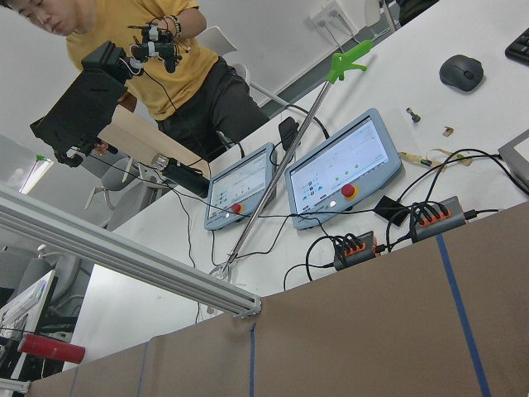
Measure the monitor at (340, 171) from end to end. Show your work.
Real size ≈ 29.2 cm
Edge pixels: (290, 205), (390, 138)
Size in the image = √((390 − 290)² + (205 − 138)²) = 120 px
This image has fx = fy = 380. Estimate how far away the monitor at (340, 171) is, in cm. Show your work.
Distance = focal length × real size ÷ size in the image = 380 × 29.2 ÷ 120 = 92.5 cm
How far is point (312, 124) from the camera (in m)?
1.12
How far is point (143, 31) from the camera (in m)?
1.27
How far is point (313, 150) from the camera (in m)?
1.02
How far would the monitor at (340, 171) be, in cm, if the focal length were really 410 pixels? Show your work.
Distance = focal length × real size ÷ size in the image = 410 × 29.2 ÷ 120 = 99.8 cm
